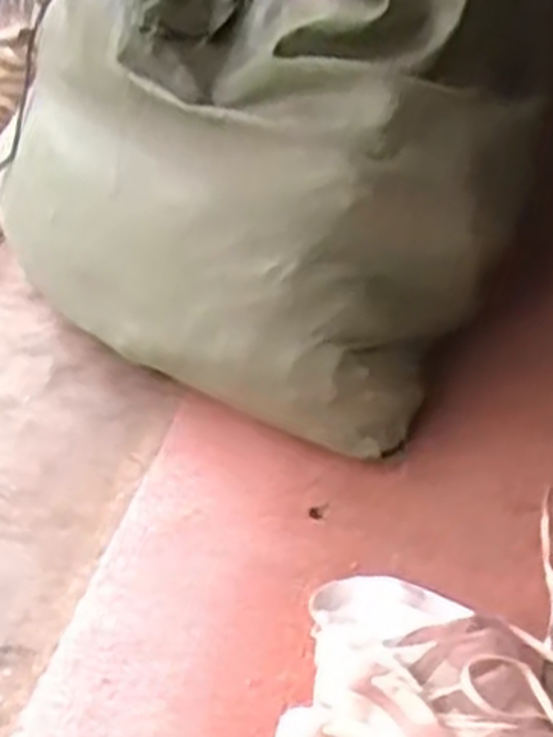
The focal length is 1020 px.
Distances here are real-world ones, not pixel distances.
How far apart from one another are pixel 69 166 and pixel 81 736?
0.706 metres

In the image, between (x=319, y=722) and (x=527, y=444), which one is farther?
(x=527, y=444)

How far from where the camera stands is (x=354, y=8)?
1186mm

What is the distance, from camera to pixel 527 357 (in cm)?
140.2

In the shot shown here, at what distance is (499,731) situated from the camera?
2.762 feet

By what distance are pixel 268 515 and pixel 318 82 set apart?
49.2 centimetres

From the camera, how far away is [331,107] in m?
1.153

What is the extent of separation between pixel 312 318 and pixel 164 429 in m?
0.302

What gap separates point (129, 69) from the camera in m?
1.216

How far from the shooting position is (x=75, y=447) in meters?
1.362

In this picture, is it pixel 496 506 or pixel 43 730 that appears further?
pixel 496 506

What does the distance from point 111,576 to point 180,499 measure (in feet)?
0.452

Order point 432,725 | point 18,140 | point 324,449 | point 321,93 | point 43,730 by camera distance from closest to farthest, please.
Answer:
1. point 432,725
2. point 43,730
3. point 321,93
4. point 324,449
5. point 18,140

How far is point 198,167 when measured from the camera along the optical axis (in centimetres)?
121.9

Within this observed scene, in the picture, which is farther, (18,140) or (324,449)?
(18,140)

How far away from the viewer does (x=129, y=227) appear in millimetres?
1172

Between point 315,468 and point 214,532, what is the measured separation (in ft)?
0.494

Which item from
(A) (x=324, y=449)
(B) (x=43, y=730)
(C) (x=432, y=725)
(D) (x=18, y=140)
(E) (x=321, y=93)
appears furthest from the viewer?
(D) (x=18, y=140)

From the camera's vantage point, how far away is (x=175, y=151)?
1.221 m

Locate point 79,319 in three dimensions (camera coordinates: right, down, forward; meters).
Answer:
(-0.268, -0.065, 1.408)

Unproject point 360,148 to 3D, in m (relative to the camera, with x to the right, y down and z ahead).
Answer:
(0.091, -0.235, 1.128)

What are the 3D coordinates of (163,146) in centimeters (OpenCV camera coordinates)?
(-13.2, -25.6, 122.4)

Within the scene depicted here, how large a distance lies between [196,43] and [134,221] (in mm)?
252
